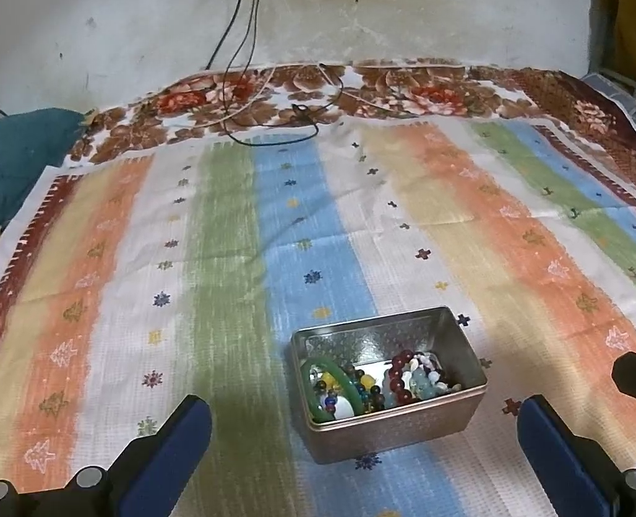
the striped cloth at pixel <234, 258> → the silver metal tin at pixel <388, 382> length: 10.3 inches.
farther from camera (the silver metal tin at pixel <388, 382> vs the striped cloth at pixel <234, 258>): The striped cloth.
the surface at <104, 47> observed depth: 33.3 inches.
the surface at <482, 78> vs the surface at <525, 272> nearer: The surface at <525, 272>.
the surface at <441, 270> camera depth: 17.6 inches.
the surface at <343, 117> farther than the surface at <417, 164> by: 7.3 inches.
